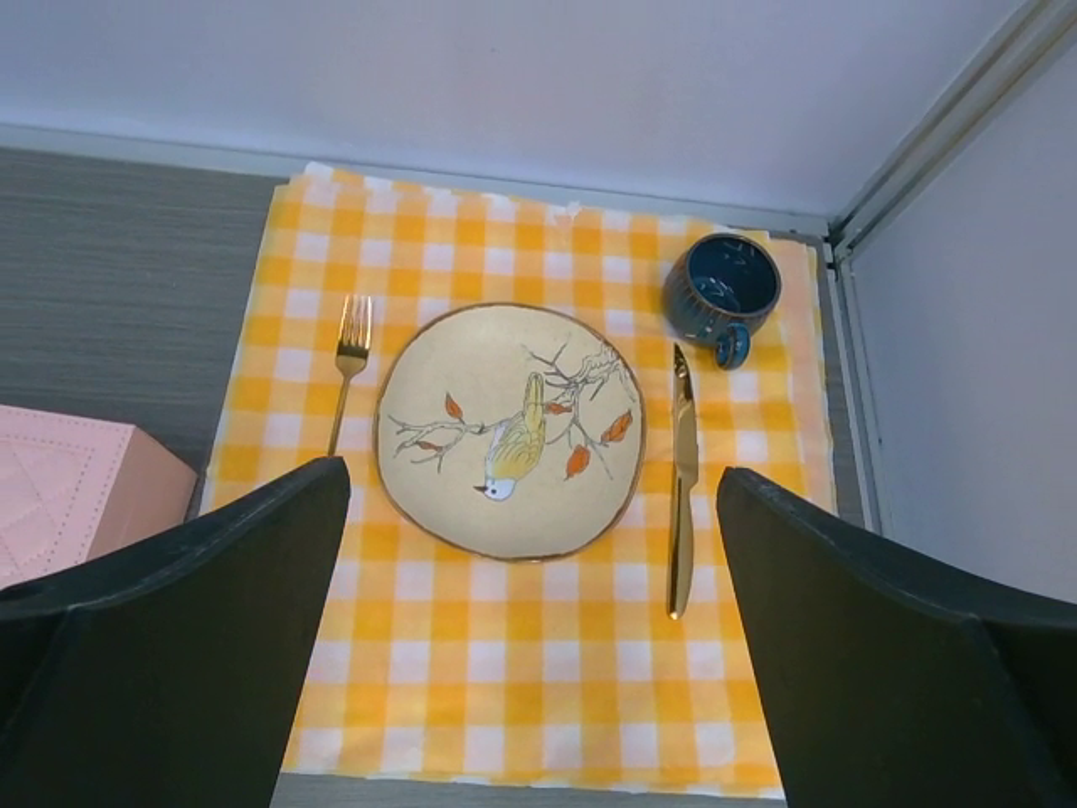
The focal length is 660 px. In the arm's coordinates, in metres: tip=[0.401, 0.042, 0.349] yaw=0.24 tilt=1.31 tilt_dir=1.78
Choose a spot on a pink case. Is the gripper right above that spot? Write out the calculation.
Pink case: pixel (88, 487)
Where the gripper would land: (480, 630)
Offset right in the picture ≈ -0.216 m
Offset up in the picture ≈ 0.057 m
Picture right, in the arm's axes = (cos(yaw), sin(yaw)) = (cos(0.24), sin(0.24)) = (0.971, 0.238)
Picture up, in the arm's axes = (-sin(yaw), cos(yaw)) = (-0.238, 0.971)
Move = offset right · picture right + offset up · picture up = -0.216 · (0.971, 0.238) + 0.057 · (-0.238, 0.971) = (-0.223, 0.004) m
Target = tip + move = (0.401, 0.042) + (-0.223, 0.004) = (0.178, 0.046) m
Distance to move = √((-0.223)² + 0.004²) = 0.223 m
Lined up (within 0.02 m)? 0.223 ≥ 0.02, so no
